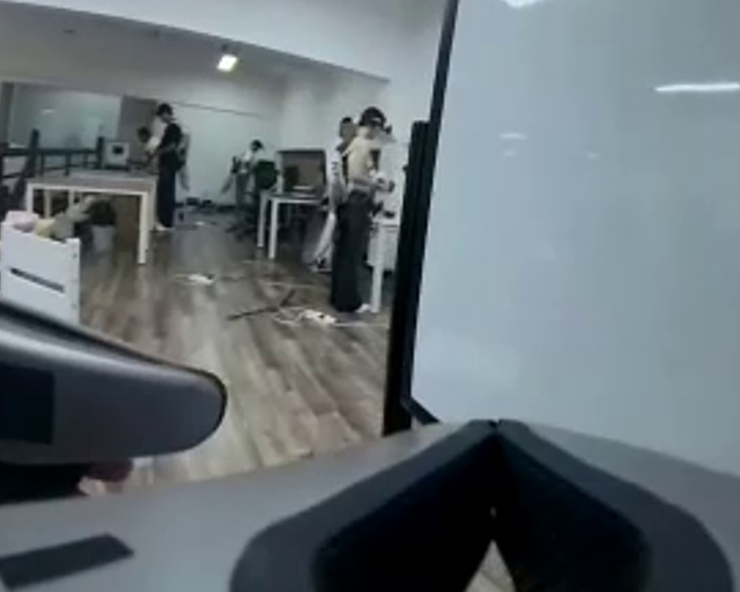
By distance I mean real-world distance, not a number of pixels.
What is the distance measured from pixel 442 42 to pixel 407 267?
0.838 ft

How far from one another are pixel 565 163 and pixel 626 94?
0.07 metres

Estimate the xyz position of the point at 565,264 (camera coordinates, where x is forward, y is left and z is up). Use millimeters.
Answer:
(276, -140, 20)

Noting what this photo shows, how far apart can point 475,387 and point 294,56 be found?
3.82 m

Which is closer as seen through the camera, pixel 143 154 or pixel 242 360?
pixel 242 360

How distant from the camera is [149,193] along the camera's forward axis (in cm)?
405.6

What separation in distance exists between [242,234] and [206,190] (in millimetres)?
642

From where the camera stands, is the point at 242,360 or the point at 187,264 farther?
the point at 187,264

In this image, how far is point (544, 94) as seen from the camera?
278 millimetres

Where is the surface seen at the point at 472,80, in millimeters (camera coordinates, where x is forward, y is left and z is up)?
(355, -91, 207)

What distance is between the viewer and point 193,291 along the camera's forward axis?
134.78 inches

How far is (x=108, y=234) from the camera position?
4.33 m

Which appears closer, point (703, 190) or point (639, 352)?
point (703, 190)

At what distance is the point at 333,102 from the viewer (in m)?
4.24

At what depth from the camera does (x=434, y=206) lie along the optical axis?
42.2 cm

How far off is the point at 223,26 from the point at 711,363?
12.836 feet

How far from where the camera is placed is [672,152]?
0.626ft

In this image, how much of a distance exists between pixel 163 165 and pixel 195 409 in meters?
5.14

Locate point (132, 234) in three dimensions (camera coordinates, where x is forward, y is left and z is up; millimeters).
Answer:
(4426, 2579, 580)

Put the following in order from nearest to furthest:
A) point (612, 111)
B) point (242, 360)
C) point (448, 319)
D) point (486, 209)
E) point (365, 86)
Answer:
point (612, 111), point (486, 209), point (448, 319), point (242, 360), point (365, 86)

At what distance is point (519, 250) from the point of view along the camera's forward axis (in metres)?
0.32

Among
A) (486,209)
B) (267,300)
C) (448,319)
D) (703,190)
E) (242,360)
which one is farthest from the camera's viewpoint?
(267,300)

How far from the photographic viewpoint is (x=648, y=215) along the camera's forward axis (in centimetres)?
21.2
